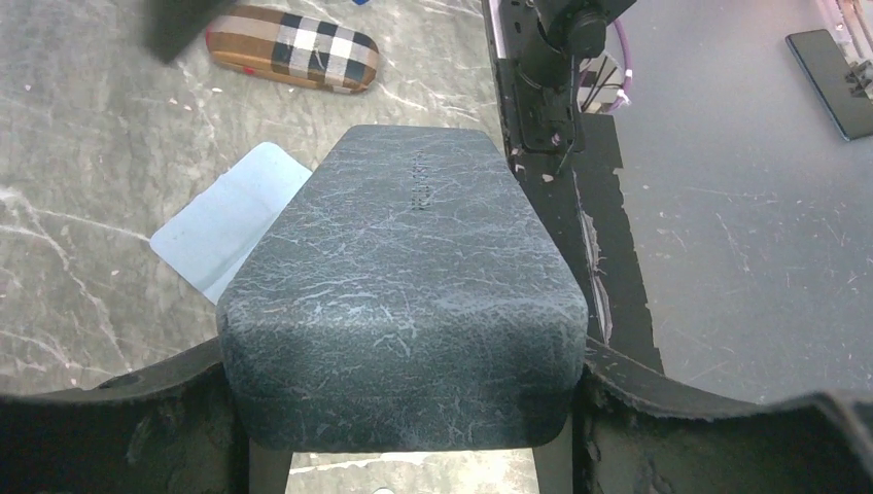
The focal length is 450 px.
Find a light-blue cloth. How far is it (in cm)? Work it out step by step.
Location: (204, 242)
Edge pixels: (180, 274), (276, 145)
Size in the image = √((276 - 180)² + (274 - 145)²) = 161 px
Real size ≈ 14.1 cm
Distance = focal length · real size / size in the image = 450 · 14.1 / 161 = 39.4 cm
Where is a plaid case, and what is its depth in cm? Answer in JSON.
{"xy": [289, 48], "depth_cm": 40.6}
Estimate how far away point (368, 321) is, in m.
0.072
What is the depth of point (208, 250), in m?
0.372
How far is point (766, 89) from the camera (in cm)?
55.9
